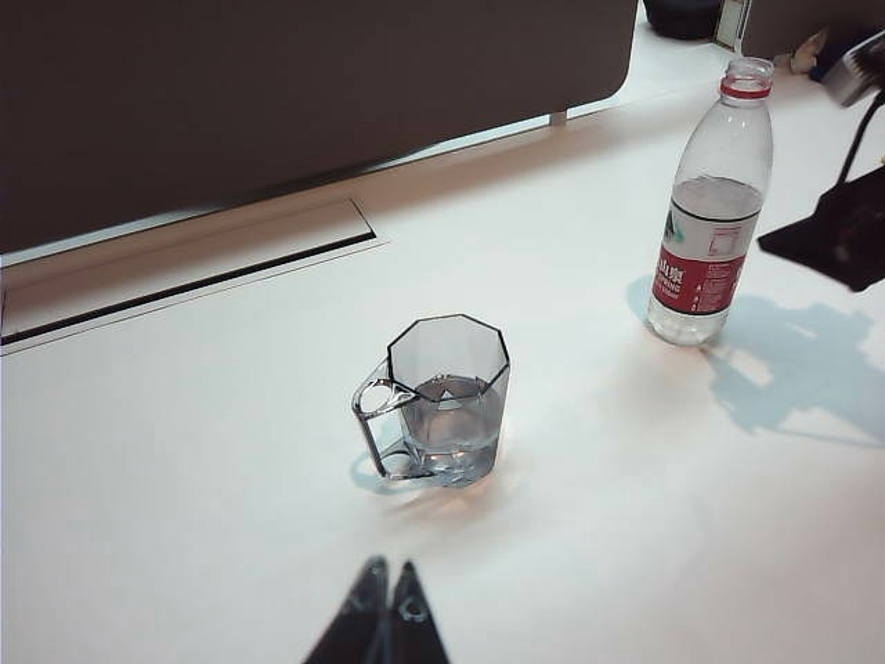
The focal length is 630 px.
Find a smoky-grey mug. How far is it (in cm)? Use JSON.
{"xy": [445, 401], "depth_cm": 37.6}
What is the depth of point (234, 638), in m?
0.38
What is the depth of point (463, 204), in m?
0.73
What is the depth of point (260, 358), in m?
0.56
